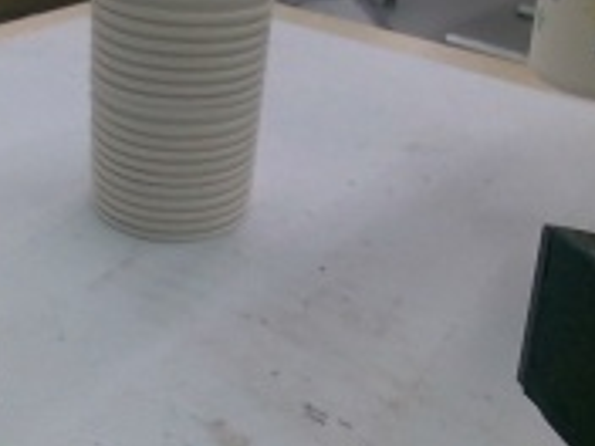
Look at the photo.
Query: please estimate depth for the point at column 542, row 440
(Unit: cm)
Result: 24.0 cm
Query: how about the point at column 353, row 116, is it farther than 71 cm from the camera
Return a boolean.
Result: false
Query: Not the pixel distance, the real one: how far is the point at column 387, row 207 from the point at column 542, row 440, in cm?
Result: 14.6 cm
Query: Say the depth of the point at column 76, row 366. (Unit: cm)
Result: 23.2 cm
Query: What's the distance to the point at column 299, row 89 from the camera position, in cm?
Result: 48.5 cm
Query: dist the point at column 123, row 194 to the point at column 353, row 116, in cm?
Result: 19.5 cm
